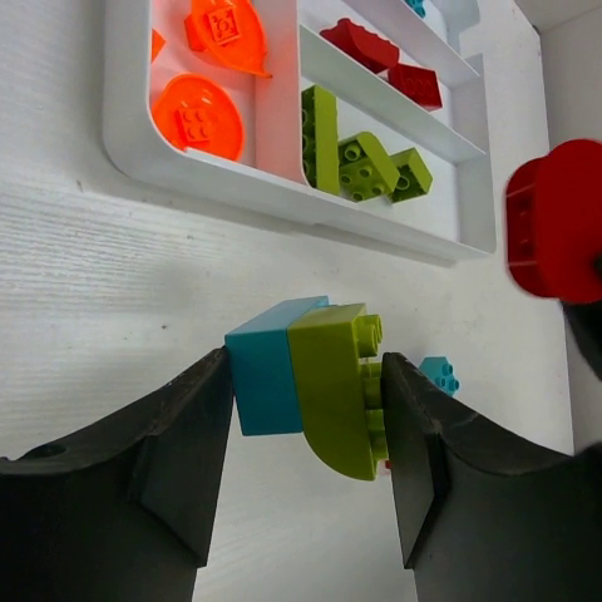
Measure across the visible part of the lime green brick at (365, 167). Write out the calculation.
Real size ≈ 4.4 cm
Edges: (352, 137), (378, 196)
Apparent size = √((378 − 352)² + (196 − 137)²) = 64 px
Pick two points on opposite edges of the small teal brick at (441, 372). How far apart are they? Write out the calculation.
Real size ≈ 3.6 cm
Edges: (427, 358), (458, 389)
Apparent size = √((458 − 427)² + (389 − 358)²) = 44 px
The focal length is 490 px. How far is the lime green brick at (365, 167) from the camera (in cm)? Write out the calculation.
Depth = focal length × real size ÷ apparent size = 490 × 4.4 ÷ 64 = 33.7 cm
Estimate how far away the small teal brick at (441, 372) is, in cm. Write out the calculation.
Depth = focal length × real size ÷ apparent size = 490 × 3.6 ÷ 44 = 40.1 cm
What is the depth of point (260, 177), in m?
0.233
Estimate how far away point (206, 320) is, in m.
0.254
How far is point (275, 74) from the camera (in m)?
0.275
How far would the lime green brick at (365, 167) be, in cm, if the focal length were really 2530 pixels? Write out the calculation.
Depth = focal length × real size ÷ apparent size = 2530 × 4.4 ÷ 64 = 173.9 cm
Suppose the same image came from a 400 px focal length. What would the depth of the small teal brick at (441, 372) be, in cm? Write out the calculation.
Depth = focal length × real size ÷ apparent size = 400 × 3.6 ÷ 44 = 32.7 cm
